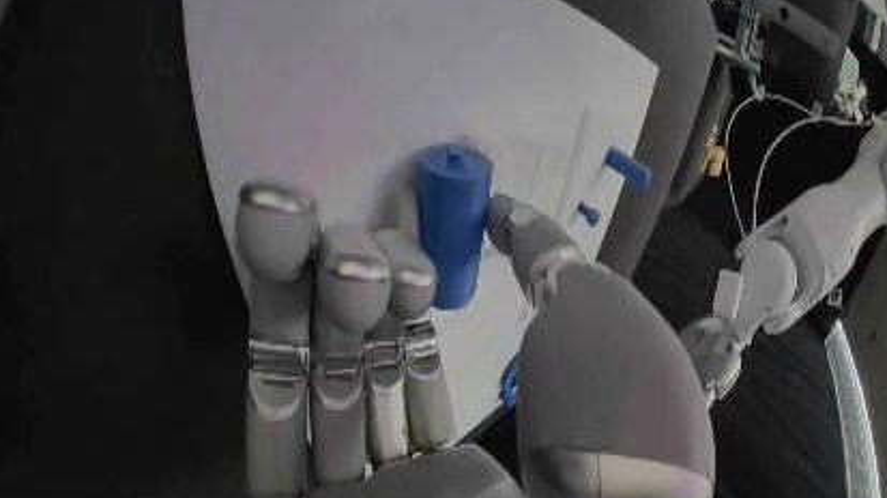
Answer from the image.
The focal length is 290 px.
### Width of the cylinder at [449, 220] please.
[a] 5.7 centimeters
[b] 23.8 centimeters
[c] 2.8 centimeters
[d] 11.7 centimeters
[c]

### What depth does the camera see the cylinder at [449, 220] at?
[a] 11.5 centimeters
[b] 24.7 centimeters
[a]

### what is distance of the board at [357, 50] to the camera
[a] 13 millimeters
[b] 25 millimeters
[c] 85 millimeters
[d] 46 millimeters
[c]

